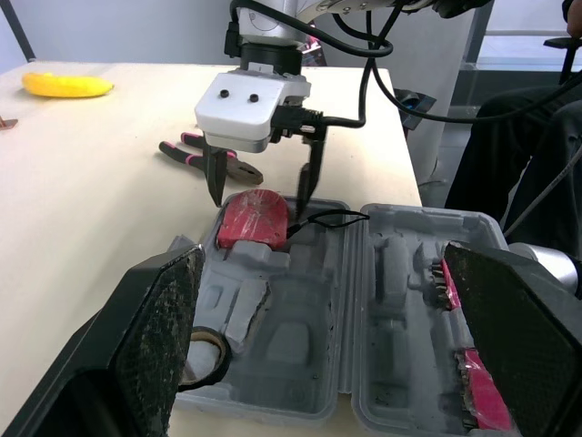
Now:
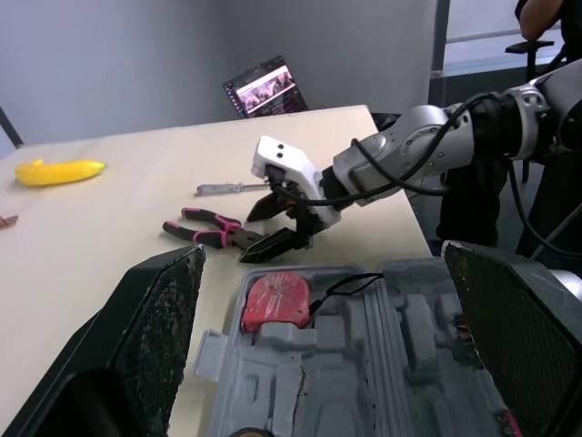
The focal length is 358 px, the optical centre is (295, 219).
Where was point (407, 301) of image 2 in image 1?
[388, 242]
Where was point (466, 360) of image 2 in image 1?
[435, 304]
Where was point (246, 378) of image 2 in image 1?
[211, 288]
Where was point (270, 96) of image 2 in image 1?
hidden
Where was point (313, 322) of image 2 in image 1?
[288, 248]
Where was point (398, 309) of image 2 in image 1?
[377, 249]
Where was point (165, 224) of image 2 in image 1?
[162, 143]
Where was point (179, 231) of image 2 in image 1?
[174, 152]
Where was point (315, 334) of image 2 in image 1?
[287, 258]
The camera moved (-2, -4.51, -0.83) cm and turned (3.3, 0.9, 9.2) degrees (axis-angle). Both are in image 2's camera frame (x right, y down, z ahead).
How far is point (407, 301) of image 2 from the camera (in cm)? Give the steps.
Same point in image 1: (388, 242)
Lens distortion: small
Without the rotation = (388, 242) rotated by (-3.3, -0.9, -9.2) degrees = (387, 248)
Shift in y = 248 - 301 = -53 px
Pixels from centre = 248 - 219 = 29 px
Depth = (focal length · move down - pixels from centre · move ahead) / shift = (358 · (-4.51) - 29 · (-0.83)) / (-53) = (-1614.58 - (-24.07)) / (-53) = -1590.51 / (-53) = 30.0 cm
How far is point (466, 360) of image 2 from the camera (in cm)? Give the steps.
Same point in image 1: (435, 304)
Lens distortion: small
Without the rotation = (435, 304) rotated by (-3.3, -0.9, -9.2) degrees = (444, 302)
Shift in y = 302 - 360 = -58 px
Pixels from centre = 302 - 219 = 83 px
Depth = (focal length · move down - pixels from centre · move ahead) / shift = (358 · (-4.51) - 83 · (-0.83)) / (-58) = (-1614.58 - (-68.89)) / (-58) = -1545.69 / (-58) = 26.6 cm
